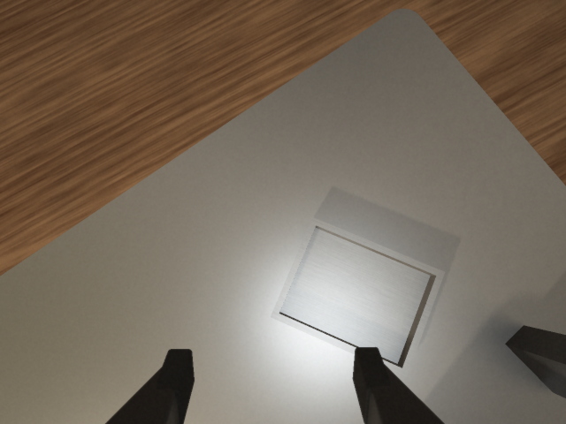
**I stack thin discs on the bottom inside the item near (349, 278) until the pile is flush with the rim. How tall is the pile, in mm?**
13 millimeters.

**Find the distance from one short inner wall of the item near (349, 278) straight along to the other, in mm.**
95 millimeters.

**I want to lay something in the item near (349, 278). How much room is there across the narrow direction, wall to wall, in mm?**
71 millimeters.

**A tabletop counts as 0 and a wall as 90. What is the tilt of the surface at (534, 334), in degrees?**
90 deg.

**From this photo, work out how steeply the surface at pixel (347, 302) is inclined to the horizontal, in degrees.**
0 deg.

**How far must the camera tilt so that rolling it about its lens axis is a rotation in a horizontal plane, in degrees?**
9 deg.

